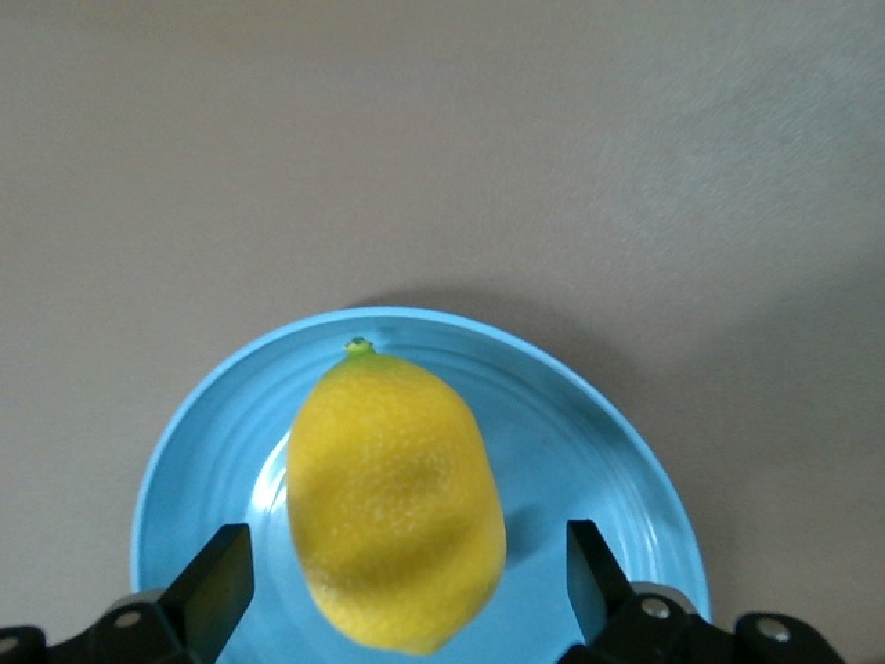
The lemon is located 3.9 cm from the end effector's fingertips.
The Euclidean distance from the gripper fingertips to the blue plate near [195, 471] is 8.6 cm.
